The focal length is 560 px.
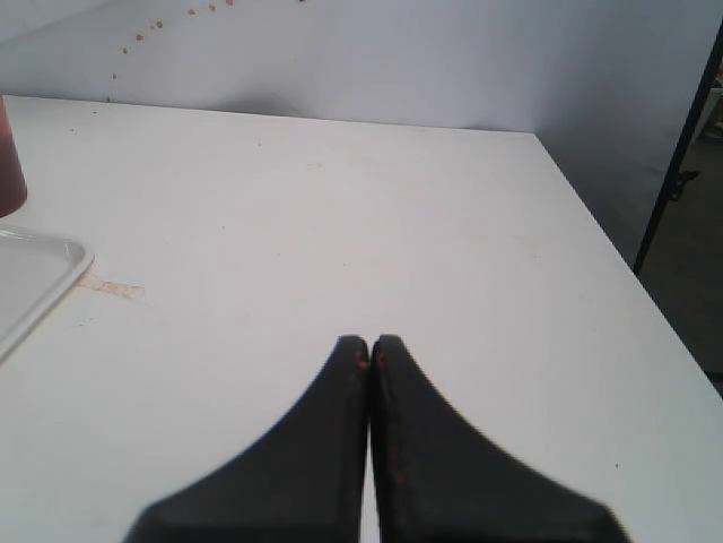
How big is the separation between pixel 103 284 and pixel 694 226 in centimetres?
201.1

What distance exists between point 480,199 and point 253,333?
0.943ft

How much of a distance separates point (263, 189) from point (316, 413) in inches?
18.42

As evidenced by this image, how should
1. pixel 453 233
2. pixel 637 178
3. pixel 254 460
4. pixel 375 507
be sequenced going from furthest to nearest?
pixel 637 178 > pixel 453 233 > pixel 375 507 > pixel 254 460

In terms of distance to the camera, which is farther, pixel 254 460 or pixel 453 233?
pixel 453 233

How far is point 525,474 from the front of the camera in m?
0.065

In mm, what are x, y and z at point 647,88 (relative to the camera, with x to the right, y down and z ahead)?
(336, -188, 657)

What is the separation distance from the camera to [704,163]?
2.364 meters

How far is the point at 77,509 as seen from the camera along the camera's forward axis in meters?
0.268

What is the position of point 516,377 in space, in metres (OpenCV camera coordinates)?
(0.102, 0.084, 0.366)

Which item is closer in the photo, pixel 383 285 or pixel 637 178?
pixel 383 285

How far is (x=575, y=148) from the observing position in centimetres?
71.6

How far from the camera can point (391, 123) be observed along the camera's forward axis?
2.299 ft

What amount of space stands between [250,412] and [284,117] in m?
0.449

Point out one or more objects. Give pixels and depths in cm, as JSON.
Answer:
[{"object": "dark post", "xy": [682, 148], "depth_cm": 68.2}]

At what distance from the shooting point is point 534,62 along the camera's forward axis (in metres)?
0.659

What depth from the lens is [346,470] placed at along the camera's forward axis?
0.066m

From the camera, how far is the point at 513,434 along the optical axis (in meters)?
0.328
